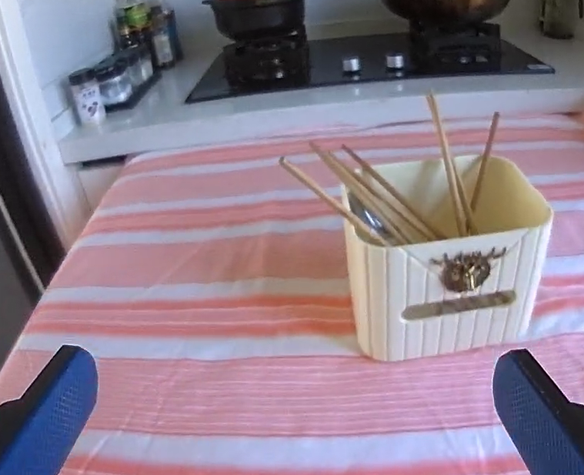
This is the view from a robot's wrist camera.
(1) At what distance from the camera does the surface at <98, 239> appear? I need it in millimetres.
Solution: 613
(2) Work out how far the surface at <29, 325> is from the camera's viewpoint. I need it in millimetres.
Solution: 484
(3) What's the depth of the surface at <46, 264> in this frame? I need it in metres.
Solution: 0.922
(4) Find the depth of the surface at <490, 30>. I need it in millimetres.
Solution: 926
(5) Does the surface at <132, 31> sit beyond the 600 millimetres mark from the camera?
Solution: yep
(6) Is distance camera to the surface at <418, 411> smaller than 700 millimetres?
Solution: yep
